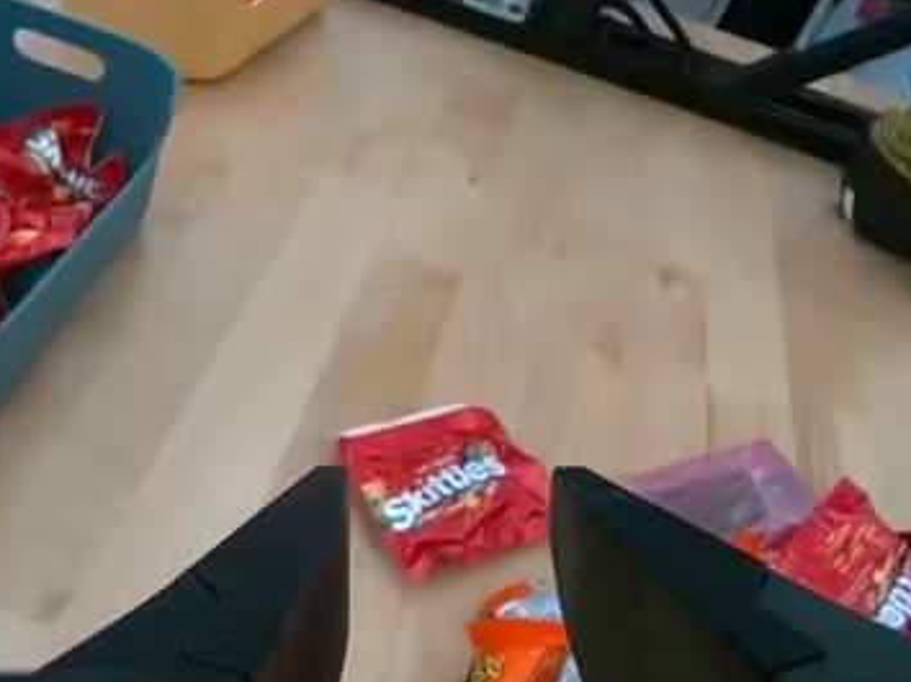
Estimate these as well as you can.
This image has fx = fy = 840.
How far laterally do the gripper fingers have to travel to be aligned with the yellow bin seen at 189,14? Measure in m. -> left by 0.125
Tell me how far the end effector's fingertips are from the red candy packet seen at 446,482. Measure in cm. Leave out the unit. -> 23.6
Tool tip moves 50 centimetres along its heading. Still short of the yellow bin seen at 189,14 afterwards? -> no
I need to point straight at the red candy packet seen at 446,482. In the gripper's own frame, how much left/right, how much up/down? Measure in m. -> right by 0.013; down by 0.108
